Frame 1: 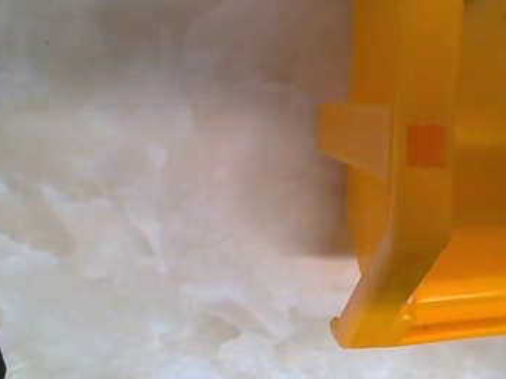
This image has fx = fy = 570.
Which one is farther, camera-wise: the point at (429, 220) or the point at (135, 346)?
the point at (135, 346)
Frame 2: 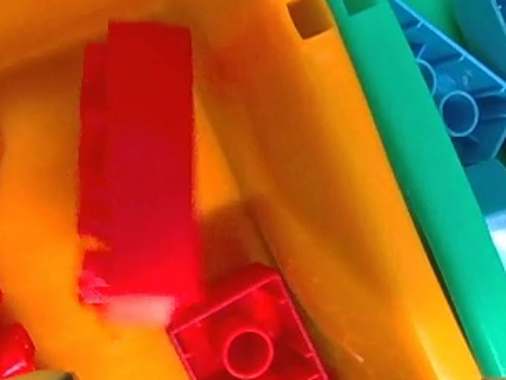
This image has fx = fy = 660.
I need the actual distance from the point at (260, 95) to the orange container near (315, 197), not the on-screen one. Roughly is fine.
24 mm
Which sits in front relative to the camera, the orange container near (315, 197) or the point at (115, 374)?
the orange container near (315, 197)
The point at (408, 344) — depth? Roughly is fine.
125 mm
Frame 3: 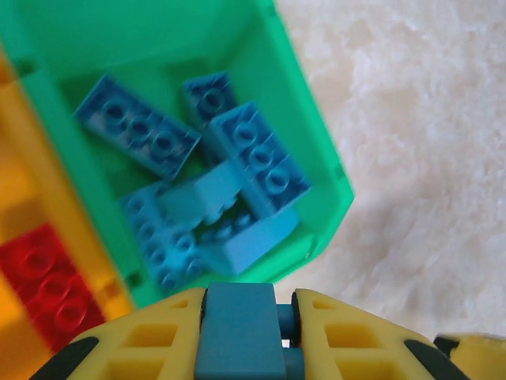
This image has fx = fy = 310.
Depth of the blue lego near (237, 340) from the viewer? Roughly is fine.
67 mm
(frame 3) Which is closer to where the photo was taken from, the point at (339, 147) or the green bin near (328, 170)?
the green bin near (328, 170)
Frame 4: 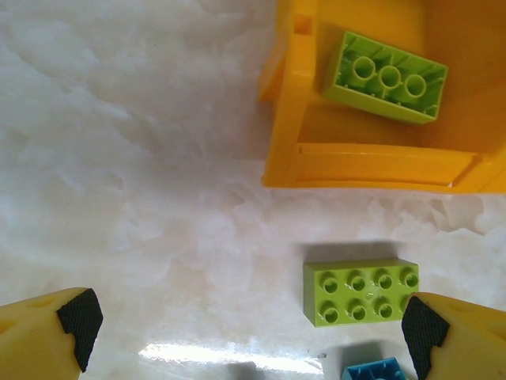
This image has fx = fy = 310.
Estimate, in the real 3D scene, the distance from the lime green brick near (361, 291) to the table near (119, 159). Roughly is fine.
152 mm
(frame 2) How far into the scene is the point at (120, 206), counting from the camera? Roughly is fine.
140 mm
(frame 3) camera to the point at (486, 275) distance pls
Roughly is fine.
334 mm
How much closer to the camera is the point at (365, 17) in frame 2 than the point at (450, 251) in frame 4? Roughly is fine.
87 mm
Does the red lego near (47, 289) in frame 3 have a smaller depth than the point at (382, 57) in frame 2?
no
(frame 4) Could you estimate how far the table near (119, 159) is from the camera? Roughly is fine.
173 mm
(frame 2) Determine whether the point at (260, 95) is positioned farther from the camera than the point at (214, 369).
no
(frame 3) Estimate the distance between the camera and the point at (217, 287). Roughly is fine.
84 mm
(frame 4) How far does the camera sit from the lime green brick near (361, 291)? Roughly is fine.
169 mm
